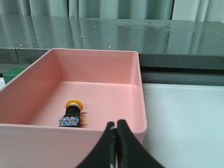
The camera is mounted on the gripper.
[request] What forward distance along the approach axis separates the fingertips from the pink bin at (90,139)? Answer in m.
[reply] Around 0.097 metres forward.
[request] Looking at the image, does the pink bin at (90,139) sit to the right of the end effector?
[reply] No
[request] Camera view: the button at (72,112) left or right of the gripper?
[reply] The button at (72,112)? left.
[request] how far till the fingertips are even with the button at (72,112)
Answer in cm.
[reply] Approximately 22.7 centimetres.
